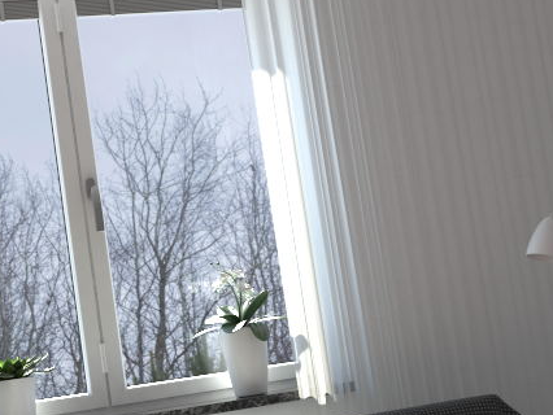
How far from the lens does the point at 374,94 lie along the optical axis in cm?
383

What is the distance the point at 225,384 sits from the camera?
150 inches

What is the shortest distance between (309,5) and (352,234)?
0.76 metres

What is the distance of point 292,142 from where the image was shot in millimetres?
3711

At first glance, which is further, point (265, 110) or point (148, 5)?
point (148, 5)

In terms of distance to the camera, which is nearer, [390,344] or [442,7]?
[390,344]

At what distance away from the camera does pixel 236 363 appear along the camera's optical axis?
12.0 ft

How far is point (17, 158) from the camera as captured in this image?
3742 mm

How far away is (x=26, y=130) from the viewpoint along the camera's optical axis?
3.77 m

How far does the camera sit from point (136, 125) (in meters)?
3.89

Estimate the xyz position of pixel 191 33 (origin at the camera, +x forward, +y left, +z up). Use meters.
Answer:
(4.00, 0.30, 0.60)

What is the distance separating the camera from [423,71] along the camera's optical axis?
3.89m

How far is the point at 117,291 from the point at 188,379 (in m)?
0.37

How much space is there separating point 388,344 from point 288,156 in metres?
0.68

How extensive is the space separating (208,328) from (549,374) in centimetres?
115

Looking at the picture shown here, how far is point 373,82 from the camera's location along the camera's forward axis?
3.84 m

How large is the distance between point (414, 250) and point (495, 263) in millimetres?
297

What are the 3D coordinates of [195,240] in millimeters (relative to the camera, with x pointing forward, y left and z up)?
(3889, 275, -112)

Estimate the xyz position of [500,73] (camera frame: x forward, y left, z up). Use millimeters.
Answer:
(3964, -761, 456)

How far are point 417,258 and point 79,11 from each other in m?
1.40
